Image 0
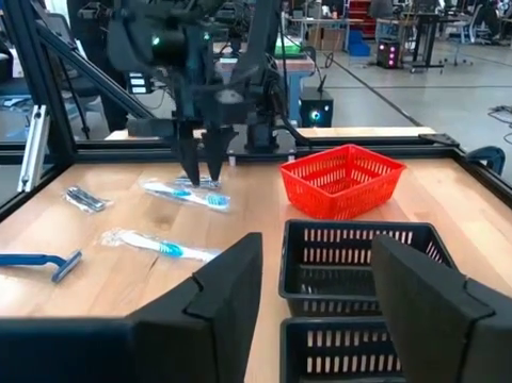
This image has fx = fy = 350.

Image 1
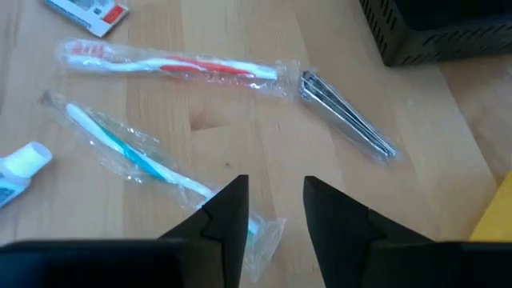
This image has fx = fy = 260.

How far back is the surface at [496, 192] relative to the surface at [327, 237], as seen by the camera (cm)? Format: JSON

{"estimate_cm": 7.6}

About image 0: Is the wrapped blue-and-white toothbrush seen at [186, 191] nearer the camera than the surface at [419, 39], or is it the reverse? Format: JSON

{"estimate": "wrapped blue-and-white toothbrush seen at [186, 191]"}

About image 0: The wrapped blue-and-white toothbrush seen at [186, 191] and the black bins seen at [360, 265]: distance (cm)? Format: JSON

{"estimate_cm": 29.1}

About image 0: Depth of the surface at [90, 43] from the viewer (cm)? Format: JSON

{"estimate_cm": 187.6}

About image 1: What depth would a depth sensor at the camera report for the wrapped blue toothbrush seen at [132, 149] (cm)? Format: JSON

{"estimate_cm": 16.7}

